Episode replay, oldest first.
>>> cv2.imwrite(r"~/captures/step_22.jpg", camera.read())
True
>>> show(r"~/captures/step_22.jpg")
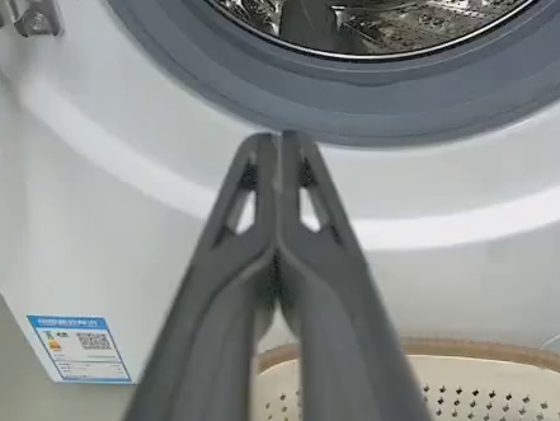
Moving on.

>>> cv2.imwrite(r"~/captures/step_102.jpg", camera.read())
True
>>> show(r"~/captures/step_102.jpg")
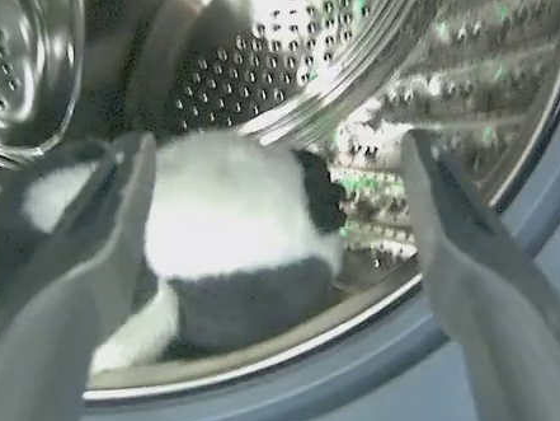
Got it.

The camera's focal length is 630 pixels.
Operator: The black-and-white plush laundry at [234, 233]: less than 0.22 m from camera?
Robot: no
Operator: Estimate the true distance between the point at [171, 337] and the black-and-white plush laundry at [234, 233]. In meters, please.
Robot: 0.064 m
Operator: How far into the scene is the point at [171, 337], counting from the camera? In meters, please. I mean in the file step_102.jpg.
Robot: 0.339 m
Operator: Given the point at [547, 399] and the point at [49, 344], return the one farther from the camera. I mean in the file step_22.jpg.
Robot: the point at [49, 344]
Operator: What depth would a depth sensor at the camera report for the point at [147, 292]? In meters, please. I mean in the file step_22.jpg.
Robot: 0.516 m
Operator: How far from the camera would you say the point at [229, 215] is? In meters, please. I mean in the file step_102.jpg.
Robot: 0.362 m
